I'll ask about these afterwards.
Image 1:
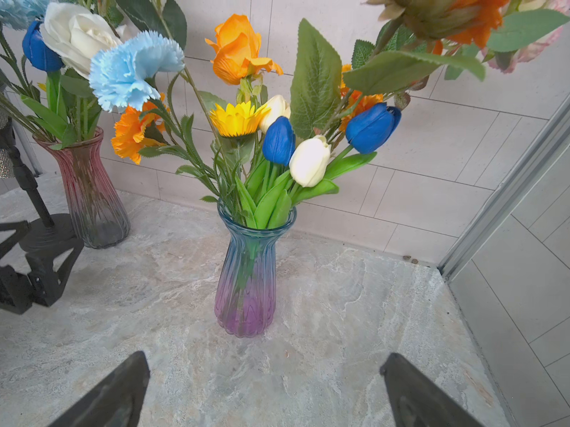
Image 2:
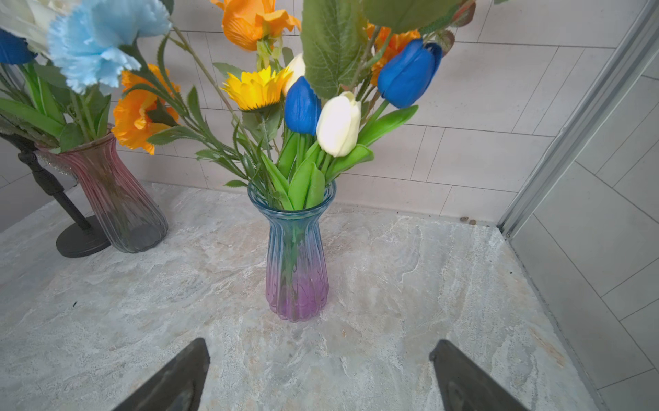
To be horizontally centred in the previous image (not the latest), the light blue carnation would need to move right.
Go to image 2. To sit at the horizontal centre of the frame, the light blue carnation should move right.
